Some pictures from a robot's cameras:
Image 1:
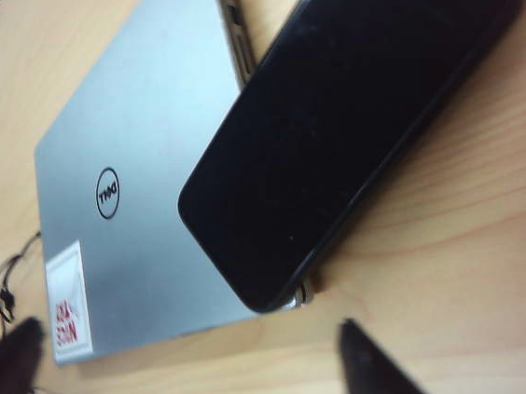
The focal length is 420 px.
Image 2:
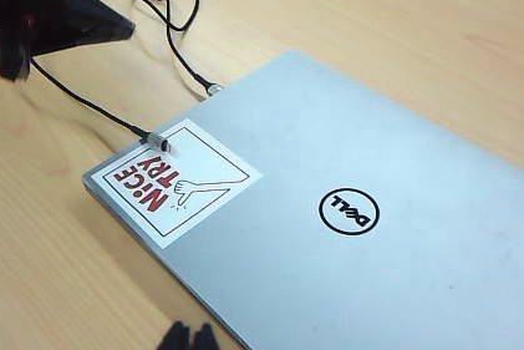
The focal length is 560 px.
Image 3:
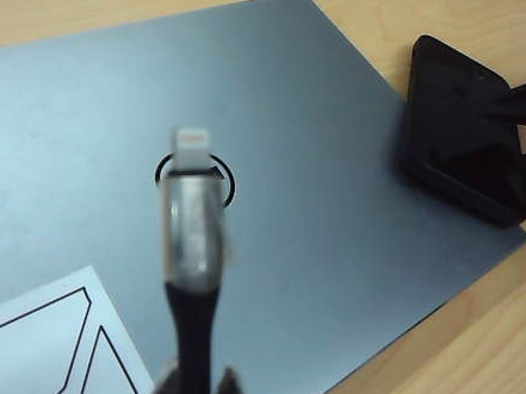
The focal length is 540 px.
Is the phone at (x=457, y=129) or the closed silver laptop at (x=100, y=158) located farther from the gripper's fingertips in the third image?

The phone.

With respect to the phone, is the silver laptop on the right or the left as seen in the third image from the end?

Left.

